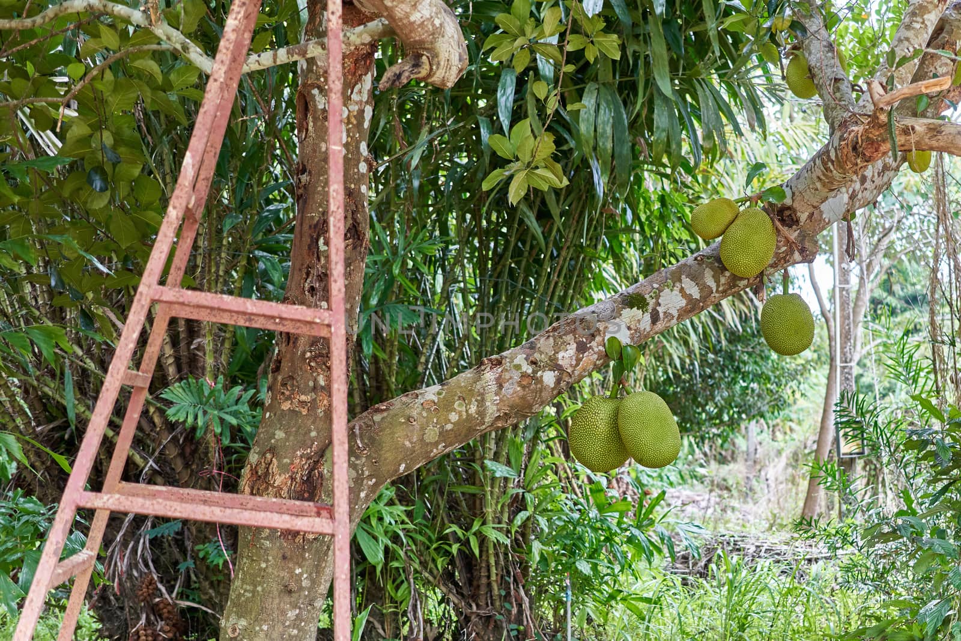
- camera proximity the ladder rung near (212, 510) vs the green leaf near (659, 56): the ladder rung
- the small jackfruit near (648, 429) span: 0.18 meters
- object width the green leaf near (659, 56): 0.04 meters
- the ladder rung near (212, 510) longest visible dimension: 0.41 meters
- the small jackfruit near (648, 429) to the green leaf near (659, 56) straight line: 0.90 meters
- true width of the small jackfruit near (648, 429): 0.13 meters
